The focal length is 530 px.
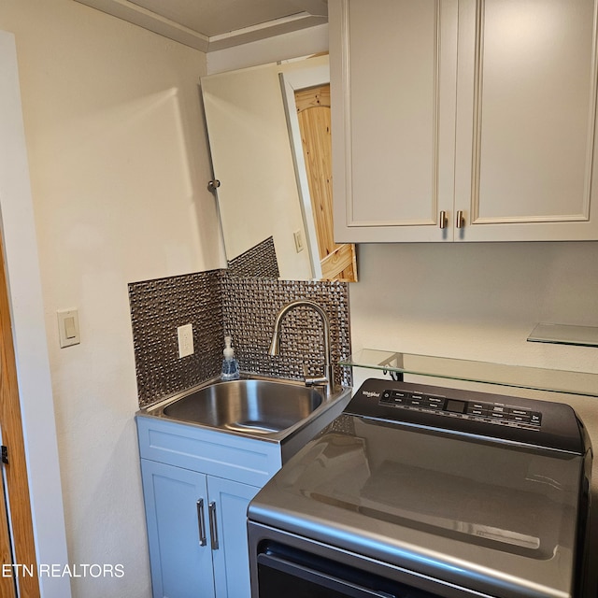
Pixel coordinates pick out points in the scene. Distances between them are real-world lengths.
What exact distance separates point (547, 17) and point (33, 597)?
2115 mm

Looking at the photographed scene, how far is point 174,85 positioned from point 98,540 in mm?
1633

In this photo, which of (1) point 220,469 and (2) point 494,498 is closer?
(2) point 494,498

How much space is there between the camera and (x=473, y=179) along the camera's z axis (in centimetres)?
143

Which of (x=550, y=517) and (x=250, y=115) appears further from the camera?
(x=250, y=115)

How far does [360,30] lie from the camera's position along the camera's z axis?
153 cm

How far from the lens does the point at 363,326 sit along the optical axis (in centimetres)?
199

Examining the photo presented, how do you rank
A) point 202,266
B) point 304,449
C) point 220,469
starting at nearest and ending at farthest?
point 304,449
point 220,469
point 202,266

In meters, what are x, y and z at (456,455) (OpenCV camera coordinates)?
(0.40, 0.40, 1.35)

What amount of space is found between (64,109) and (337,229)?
0.91 meters

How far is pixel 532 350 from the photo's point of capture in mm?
1711

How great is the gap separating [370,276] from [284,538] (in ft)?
3.39

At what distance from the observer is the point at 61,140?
1.61 metres

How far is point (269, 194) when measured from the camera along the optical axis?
207 cm

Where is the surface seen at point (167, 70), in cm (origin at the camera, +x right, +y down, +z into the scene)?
(-49, -85, 197)

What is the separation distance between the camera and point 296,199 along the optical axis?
2018mm

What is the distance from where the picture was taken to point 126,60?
5.95 feet

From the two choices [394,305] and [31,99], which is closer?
[31,99]

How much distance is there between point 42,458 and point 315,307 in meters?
1.01

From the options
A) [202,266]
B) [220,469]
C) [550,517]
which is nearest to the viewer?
[550,517]

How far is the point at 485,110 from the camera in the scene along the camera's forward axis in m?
1.39

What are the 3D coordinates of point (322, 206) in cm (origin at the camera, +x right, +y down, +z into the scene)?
(9, -34, 198)

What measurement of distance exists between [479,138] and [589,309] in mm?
640
